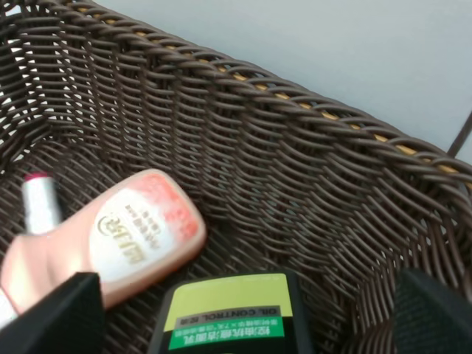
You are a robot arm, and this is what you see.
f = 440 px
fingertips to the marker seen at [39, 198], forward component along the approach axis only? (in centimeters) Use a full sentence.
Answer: To be level with the marker seen at [39, 198], the gripper must still advance 14.0 centimeters.
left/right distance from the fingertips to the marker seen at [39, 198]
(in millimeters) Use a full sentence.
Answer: The lateral move that lines the hand up with the marker seen at [39, 198] is 118 millimeters to the left.
